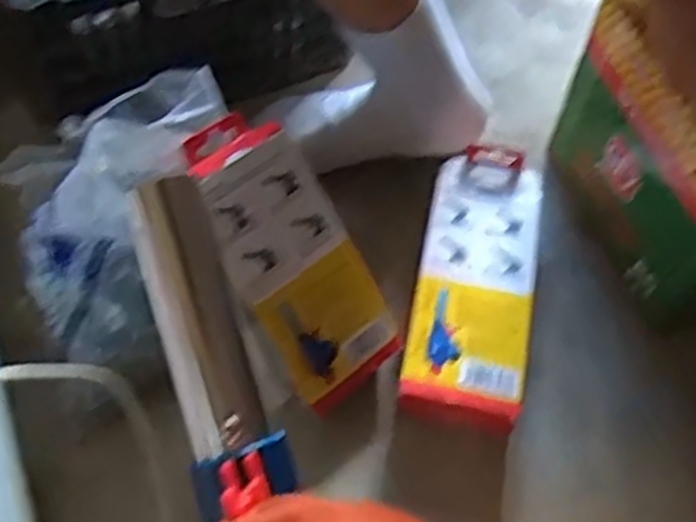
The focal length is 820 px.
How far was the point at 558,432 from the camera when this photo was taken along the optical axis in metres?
0.66

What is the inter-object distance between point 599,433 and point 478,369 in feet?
0.40

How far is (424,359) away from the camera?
61.2 centimetres

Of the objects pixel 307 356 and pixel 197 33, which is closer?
pixel 307 356

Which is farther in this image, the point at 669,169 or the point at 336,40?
the point at 336,40

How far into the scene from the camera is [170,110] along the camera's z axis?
59.0 cm

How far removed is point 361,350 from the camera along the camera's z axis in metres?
0.61

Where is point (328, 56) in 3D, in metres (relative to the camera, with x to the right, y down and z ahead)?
(-0.020, -0.203, 0.799)

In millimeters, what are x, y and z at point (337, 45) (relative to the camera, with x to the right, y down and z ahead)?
(-10, -213, 796)

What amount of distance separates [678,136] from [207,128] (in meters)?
0.33

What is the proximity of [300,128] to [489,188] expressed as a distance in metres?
0.17

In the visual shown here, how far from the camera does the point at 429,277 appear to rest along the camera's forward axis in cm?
64.4

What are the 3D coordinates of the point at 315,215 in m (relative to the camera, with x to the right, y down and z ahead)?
(-0.023, -0.033, 0.584)

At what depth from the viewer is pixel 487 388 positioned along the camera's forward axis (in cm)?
60.6

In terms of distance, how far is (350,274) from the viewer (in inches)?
23.90

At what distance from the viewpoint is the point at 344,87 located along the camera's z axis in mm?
745

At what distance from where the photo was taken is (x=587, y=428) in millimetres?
662

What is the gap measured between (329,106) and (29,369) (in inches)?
17.27

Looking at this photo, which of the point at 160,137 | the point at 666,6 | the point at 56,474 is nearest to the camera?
the point at 666,6

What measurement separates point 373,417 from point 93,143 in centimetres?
28.4

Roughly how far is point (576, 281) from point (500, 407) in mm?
155

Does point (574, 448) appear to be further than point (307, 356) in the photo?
Yes

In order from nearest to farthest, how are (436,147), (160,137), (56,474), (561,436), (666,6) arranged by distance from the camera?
(666,6), (160,137), (56,474), (561,436), (436,147)
